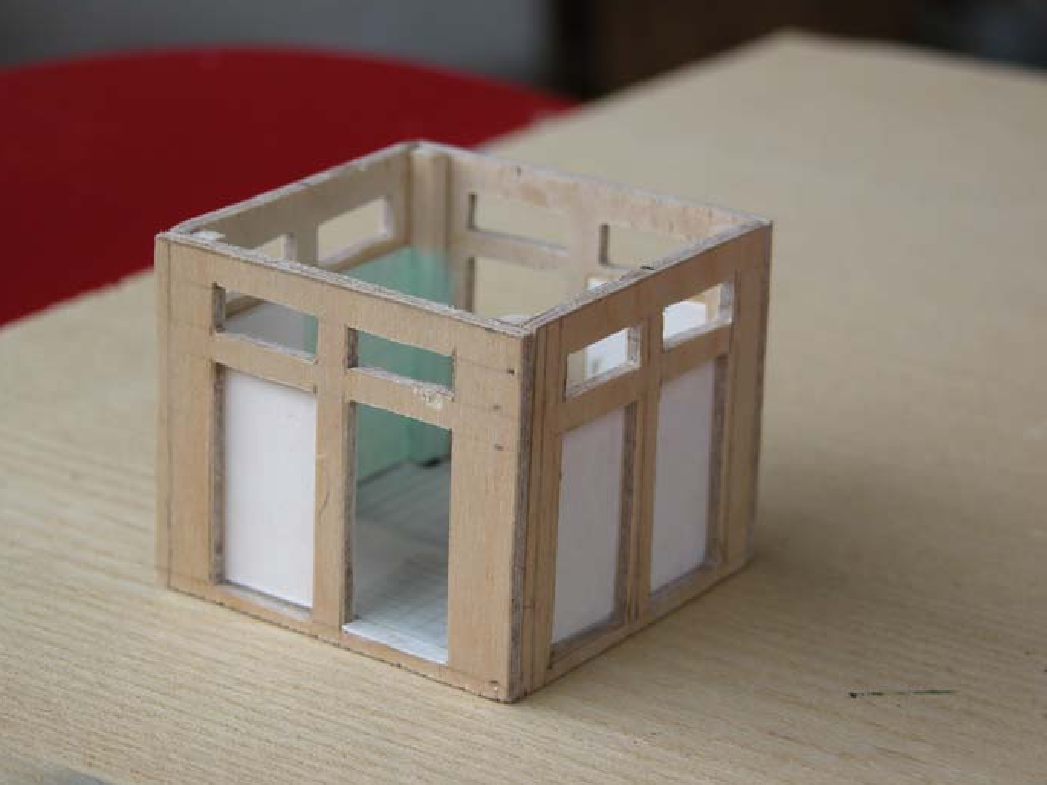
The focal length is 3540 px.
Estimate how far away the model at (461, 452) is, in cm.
38.5
